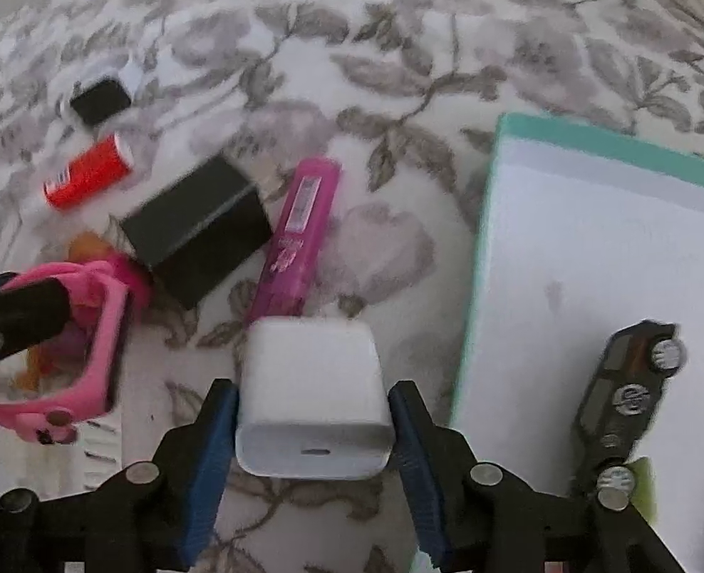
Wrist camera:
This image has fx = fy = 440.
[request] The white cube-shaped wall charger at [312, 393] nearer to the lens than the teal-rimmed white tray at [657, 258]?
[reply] yes
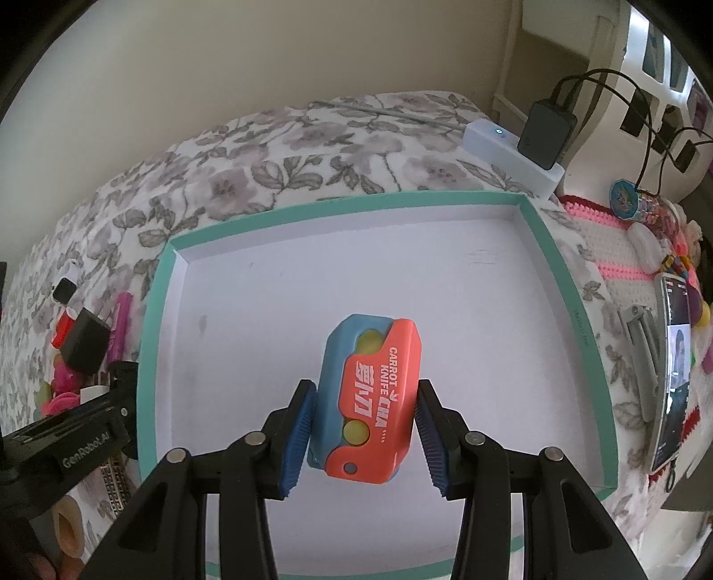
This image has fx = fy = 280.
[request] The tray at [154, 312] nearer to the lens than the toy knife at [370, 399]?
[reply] no
